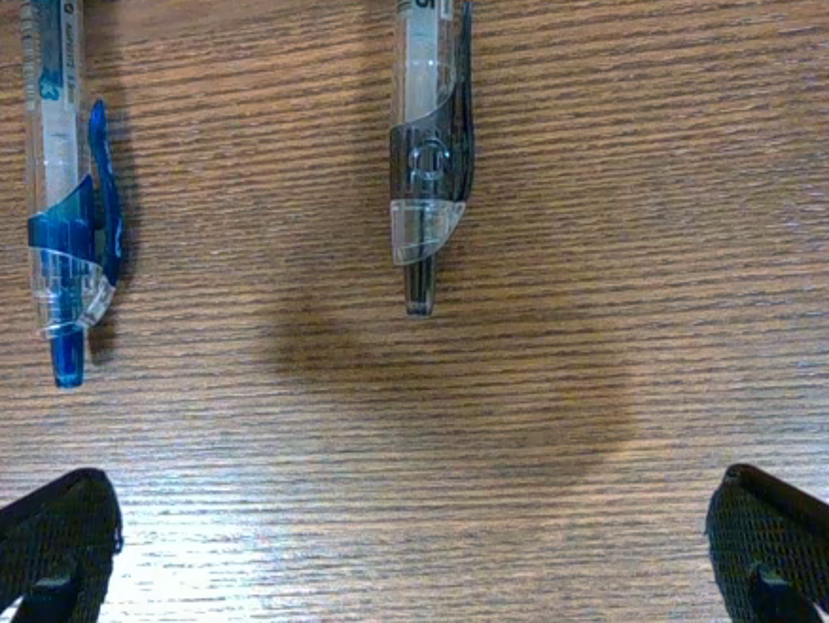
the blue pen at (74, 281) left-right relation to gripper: Left
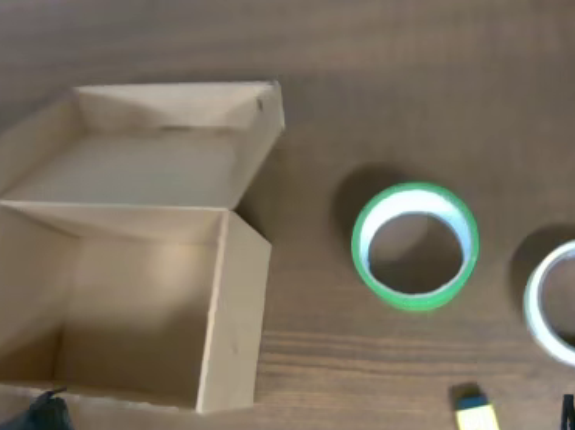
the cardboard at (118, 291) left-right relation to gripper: Left
